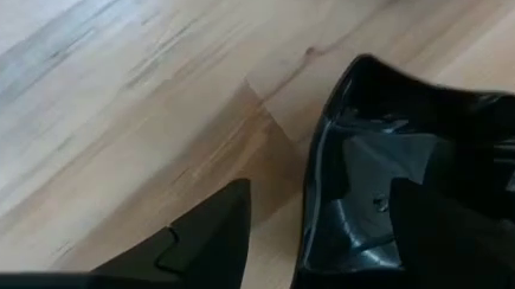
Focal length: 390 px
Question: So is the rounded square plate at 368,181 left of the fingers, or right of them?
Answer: right

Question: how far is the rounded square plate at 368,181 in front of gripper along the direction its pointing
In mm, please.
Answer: 16

